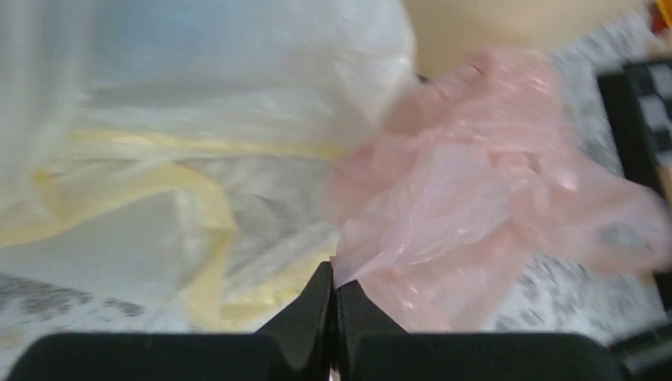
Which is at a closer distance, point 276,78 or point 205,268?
point 276,78

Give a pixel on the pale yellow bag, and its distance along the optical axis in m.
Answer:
(164, 216), 0.355 m

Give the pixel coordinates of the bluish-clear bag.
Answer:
(213, 35)

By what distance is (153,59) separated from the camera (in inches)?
10.08

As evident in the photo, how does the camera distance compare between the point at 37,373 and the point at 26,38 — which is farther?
the point at 26,38

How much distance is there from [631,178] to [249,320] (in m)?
0.491

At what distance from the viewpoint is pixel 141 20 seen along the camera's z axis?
0.757 ft

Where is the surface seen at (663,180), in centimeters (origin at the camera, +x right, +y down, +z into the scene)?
(38.8, -1.2, 50.7)

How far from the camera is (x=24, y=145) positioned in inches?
10.22

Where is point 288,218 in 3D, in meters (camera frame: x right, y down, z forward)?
(-0.042, 0.026, 0.395)

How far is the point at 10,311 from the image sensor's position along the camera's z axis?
1.041ft

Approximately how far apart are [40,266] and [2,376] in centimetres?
8.0

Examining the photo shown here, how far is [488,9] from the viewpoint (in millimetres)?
350

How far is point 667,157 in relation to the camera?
0.520 m

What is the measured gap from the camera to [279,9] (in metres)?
0.243

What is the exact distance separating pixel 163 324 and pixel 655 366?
0.547m

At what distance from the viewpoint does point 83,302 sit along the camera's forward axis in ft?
1.093

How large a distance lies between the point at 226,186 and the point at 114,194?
0.090 metres

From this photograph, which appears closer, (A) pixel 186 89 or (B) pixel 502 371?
(B) pixel 502 371
